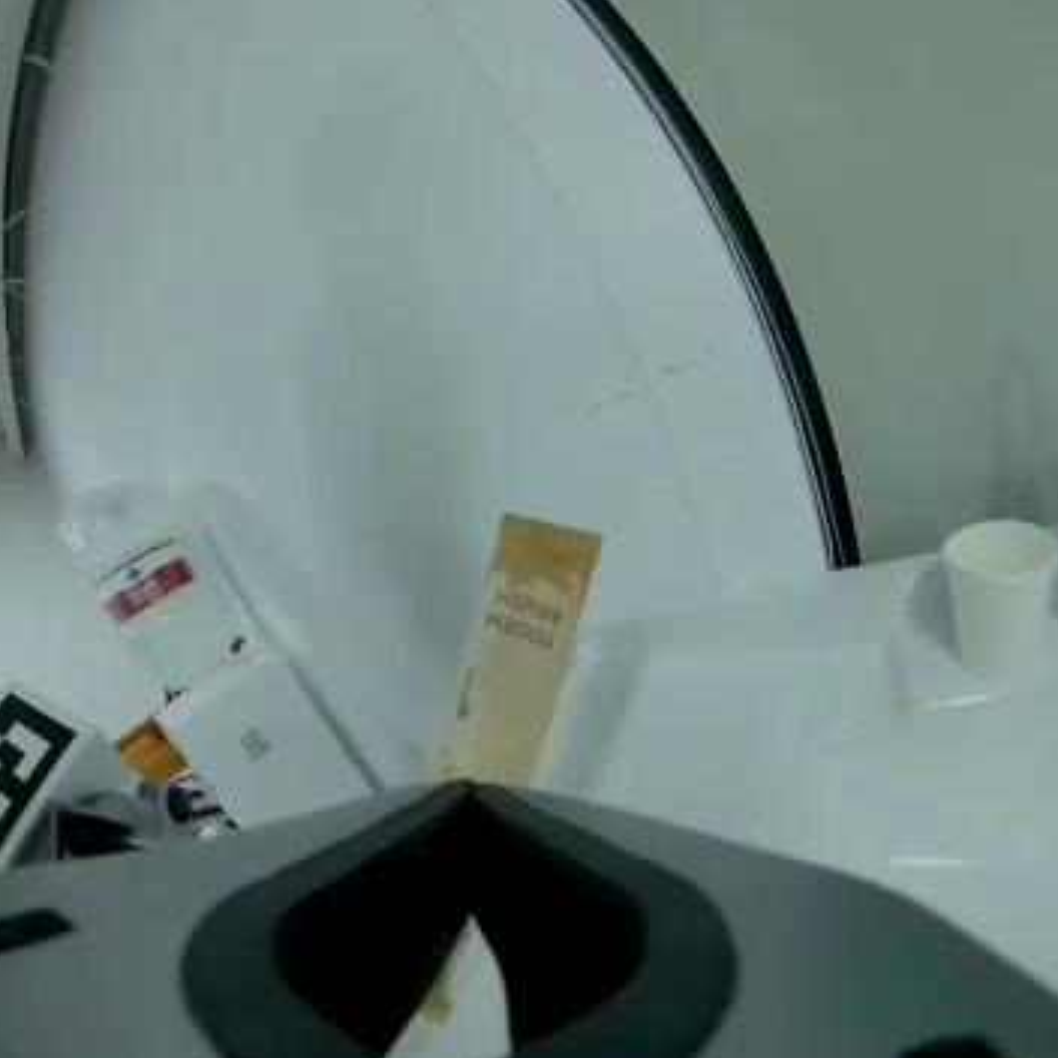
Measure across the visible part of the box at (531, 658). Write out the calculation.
Real span ~ 4.2 cm
Edge pixels: (474, 643), (569, 668)
Span in the image = sqrt((569 - 474)**2 + (668 - 643)**2) = 98 px
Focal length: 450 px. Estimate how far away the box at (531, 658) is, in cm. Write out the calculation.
Distance = focal length * real span / span in the image = 450 * 4.2 / 98 = 19.3 cm
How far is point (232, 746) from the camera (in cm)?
79.0
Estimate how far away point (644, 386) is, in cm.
34.2
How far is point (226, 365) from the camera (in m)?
0.622
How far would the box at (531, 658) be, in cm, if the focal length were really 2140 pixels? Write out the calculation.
Distance = focal length * real span / span in the image = 2140 * 4.2 / 98 = 91.7 cm
